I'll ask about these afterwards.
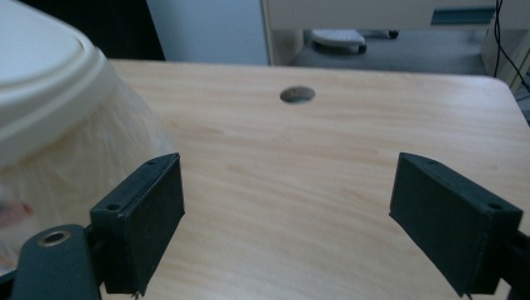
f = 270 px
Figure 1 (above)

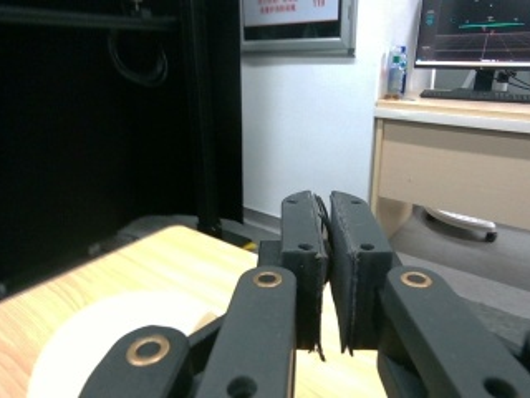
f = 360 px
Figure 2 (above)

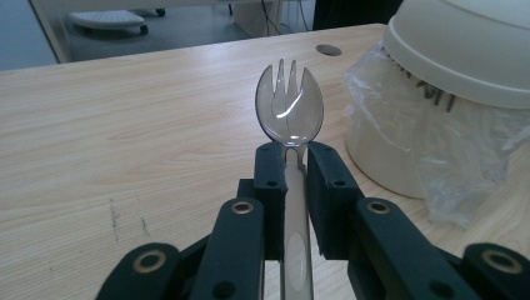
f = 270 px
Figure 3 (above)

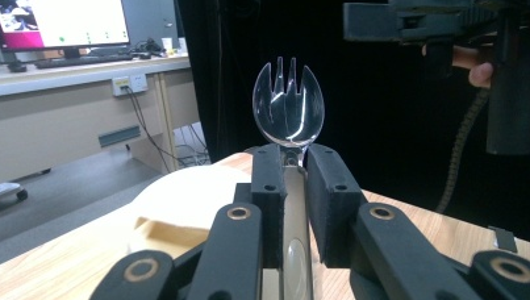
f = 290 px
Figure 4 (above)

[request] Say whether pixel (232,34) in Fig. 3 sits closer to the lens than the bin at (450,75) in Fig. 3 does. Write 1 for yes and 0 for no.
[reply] 0
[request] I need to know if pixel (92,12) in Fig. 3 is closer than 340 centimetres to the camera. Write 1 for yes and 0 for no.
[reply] 1
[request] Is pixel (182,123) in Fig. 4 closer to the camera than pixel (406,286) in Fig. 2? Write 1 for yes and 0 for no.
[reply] 0
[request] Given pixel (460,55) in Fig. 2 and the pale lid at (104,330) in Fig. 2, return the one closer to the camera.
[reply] The pale lid at (104,330) in Fig. 2
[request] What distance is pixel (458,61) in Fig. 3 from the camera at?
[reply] 18.5 centimetres
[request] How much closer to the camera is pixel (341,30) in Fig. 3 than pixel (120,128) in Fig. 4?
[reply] 87.6 centimetres
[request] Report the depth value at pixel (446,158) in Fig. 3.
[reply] 22.5 centimetres
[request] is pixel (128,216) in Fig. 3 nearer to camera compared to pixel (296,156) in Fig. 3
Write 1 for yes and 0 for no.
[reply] 0
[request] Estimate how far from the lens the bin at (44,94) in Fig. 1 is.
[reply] 13.3 centimetres
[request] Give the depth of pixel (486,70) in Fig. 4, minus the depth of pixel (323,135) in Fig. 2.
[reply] -144.0 centimetres
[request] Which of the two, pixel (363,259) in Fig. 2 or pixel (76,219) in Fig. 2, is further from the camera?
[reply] Pixel (76,219) in Fig. 2
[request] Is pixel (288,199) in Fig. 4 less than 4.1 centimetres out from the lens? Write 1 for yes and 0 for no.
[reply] 0
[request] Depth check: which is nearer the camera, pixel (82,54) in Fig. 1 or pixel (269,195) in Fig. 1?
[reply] Pixel (82,54) in Fig. 1
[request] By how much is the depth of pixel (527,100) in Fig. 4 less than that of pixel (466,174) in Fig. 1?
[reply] 4.6 centimetres
